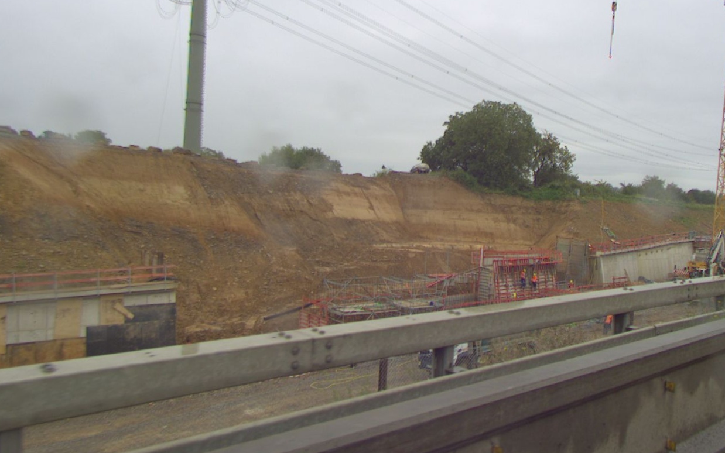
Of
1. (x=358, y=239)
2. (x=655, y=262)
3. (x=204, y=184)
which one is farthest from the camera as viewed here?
(x=655, y=262)

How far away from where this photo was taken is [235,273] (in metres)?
52.9

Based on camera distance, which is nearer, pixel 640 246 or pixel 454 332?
pixel 454 332

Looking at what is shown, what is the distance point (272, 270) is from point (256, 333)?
1122cm

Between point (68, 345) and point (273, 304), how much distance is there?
19.9 metres

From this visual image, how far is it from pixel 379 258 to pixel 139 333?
33.5 metres

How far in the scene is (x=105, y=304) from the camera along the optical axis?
34.6 metres

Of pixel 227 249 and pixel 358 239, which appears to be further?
pixel 358 239

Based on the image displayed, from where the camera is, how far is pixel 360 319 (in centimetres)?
5077

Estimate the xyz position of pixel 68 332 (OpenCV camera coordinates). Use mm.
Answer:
(-16194, 5626, 33366)

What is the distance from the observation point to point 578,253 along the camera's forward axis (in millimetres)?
69706

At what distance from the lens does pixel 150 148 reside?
2459 inches

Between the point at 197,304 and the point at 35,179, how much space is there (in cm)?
1452

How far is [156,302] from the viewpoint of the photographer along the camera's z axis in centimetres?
3616

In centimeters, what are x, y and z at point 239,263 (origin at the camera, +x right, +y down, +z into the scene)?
(-1115, 318, 5388)

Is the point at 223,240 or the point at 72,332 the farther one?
the point at 223,240

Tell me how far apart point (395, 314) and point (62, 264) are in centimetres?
2703

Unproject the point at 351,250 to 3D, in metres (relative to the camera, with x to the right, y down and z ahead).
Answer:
(-1.22, 2.71, 67.90)

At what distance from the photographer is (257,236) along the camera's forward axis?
192 feet

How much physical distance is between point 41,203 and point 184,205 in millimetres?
17658

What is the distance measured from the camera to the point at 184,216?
56.3 meters

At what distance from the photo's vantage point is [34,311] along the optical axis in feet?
107

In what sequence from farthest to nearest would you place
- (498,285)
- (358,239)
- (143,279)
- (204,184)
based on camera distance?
(358,239) > (204,184) > (498,285) > (143,279)
